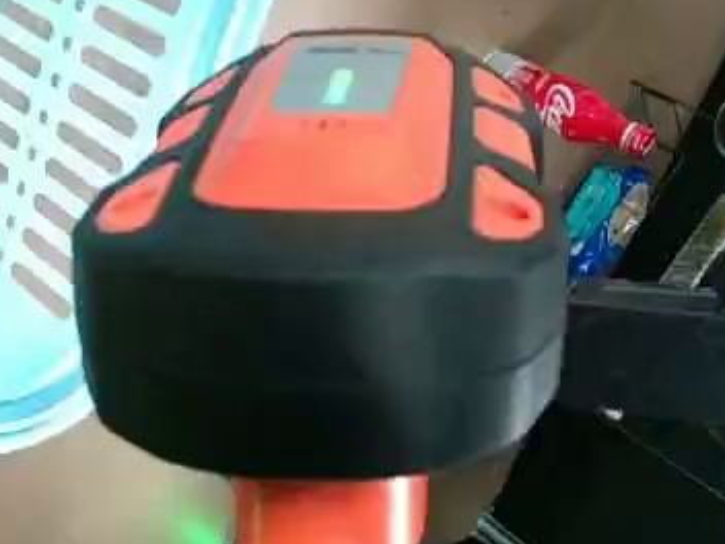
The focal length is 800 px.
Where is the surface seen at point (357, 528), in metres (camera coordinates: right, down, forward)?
(-0.001, 0.037, 0.114)

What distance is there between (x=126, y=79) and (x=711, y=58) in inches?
41.86

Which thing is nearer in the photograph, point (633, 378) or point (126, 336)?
point (126, 336)

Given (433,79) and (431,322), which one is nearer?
(431,322)

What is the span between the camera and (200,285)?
0.092m

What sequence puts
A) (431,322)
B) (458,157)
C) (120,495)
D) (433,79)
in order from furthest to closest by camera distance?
(120,495)
(433,79)
(458,157)
(431,322)

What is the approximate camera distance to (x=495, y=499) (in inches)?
58.09

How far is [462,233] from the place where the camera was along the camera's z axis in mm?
97

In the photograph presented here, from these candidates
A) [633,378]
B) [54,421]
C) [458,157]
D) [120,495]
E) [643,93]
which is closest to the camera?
[458,157]

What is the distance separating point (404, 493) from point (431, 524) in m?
1.250

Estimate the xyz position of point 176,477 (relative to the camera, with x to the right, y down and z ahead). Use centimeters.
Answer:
(-17.6, 19.4, 74.9)

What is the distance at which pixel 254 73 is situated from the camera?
14.4cm

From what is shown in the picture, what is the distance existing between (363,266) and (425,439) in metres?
0.023

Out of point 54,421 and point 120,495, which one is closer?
point 54,421

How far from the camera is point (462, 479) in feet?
4.269

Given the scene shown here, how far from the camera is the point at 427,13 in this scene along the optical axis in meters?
0.701

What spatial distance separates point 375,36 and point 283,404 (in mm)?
91

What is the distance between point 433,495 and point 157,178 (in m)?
1.197

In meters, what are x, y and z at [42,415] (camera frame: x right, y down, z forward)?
(-0.143, 0.064, 0.356)

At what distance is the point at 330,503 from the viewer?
0.366 feet

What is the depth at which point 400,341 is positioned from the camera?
0.092 meters

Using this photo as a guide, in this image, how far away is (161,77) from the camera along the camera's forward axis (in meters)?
0.353

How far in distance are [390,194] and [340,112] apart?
0.024 metres
